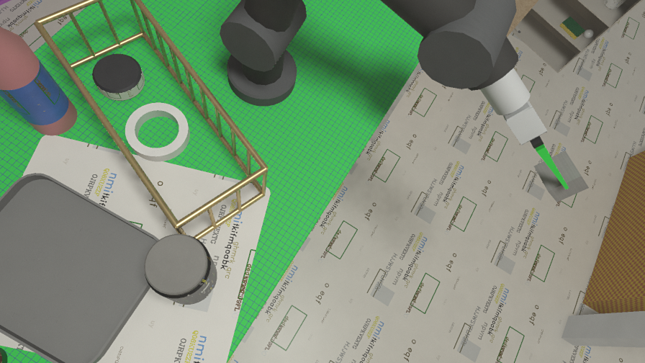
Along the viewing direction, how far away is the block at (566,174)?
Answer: 66.2 centimeters
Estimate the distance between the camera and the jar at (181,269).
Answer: 56.9 centimeters
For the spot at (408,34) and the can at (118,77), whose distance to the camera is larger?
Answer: the spot at (408,34)
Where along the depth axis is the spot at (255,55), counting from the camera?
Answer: 70.2 centimeters
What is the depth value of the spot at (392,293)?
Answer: 155.5 centimeters
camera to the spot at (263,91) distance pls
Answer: 81.1 centimeters
